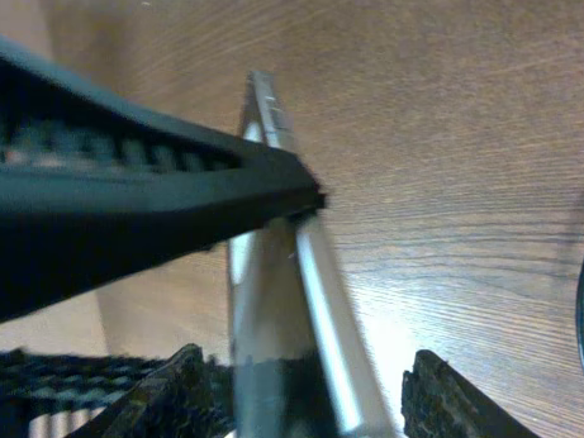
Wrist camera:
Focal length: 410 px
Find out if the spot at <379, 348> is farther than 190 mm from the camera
Yes.

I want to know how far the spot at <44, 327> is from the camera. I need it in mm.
I'd estimate 704 mm.

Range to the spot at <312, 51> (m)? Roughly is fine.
It's 0.27 m away.

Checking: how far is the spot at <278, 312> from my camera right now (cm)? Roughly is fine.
It's about 8 cm away.

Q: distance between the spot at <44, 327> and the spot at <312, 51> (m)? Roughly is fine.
Looks like 0.67 m.

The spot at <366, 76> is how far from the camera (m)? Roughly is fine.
It's about 0.24 m away.

